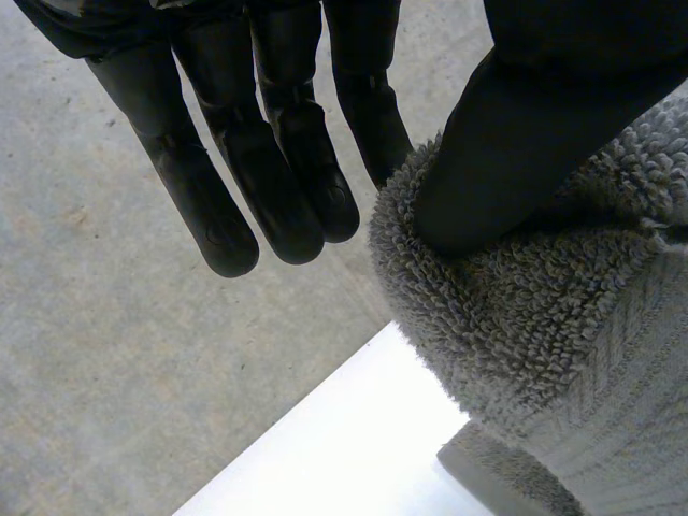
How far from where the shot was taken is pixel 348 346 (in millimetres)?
679

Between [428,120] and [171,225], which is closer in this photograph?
[171,225]

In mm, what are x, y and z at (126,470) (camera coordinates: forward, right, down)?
(590, -309, 295)

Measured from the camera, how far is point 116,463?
587 mm

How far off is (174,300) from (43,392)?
0.674 ft

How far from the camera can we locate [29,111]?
56.2 centimetres

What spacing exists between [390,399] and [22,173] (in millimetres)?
561

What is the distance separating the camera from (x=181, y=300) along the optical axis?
61.1cm

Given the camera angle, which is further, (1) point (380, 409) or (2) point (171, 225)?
(2) point (171, 225)

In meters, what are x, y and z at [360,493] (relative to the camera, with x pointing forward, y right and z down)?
(0.362, 0.013, 0.201)

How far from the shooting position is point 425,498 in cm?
31.2

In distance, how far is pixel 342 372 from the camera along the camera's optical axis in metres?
0.64

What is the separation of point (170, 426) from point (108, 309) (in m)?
0.19

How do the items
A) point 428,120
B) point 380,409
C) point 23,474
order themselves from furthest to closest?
point 428,120 > point 23,474 > point 380,409

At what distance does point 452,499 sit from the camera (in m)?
0.29

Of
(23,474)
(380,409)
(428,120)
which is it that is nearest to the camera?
(380,409)

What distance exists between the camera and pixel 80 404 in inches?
22.63

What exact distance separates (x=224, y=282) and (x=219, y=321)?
2.34 inches

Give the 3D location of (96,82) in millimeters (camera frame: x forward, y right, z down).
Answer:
(587, -349, -252)

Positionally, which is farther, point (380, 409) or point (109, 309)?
point (109, 309)

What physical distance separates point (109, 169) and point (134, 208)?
0.06 m

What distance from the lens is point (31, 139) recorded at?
1.845 ft
